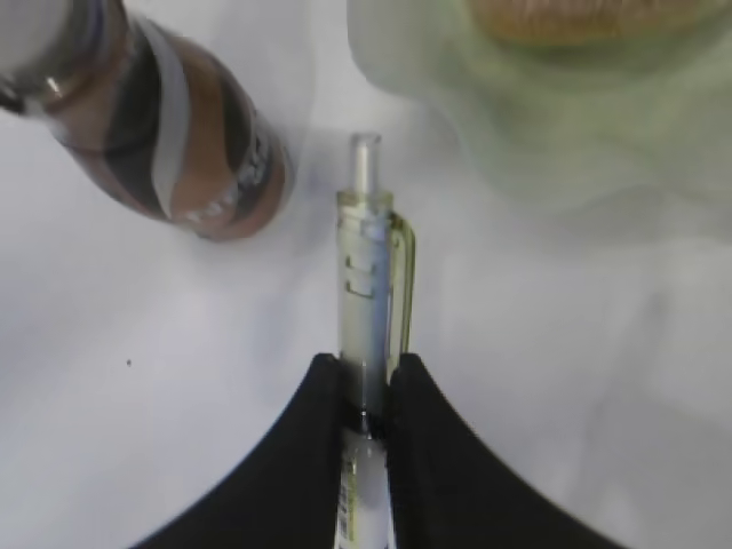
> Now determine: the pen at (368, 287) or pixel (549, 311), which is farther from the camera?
pixel (549, 311)
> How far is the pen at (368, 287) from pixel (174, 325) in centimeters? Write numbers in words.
eighteen centimetres
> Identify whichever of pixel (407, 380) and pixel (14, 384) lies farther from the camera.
pixel (14, 384)
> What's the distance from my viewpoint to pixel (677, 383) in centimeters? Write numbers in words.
twenty-four centimetres
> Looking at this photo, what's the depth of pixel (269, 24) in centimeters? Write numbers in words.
twenty-seven centimetres
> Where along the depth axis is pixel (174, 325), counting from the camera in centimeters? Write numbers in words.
twenty-six centimetres
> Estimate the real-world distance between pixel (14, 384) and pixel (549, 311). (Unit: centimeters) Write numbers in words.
twenty-five centimetres
